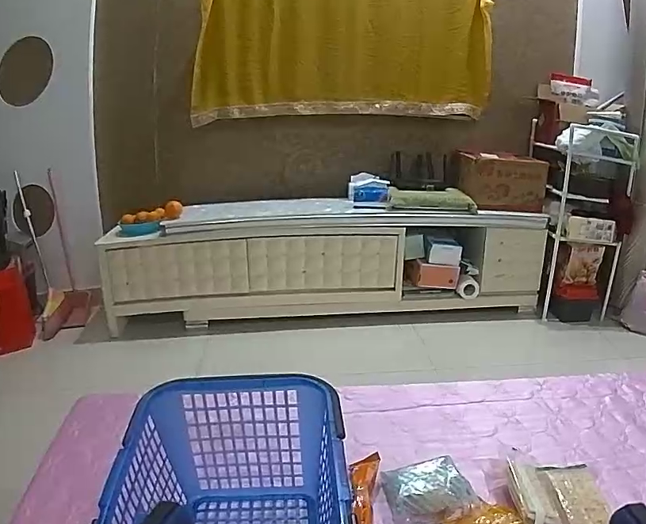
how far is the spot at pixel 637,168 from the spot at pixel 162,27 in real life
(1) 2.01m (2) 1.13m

1

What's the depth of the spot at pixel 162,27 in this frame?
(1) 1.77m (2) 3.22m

1

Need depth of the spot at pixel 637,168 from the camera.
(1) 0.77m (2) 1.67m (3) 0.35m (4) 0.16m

2

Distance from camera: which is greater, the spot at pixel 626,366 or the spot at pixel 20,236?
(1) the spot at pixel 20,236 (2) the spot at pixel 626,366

1

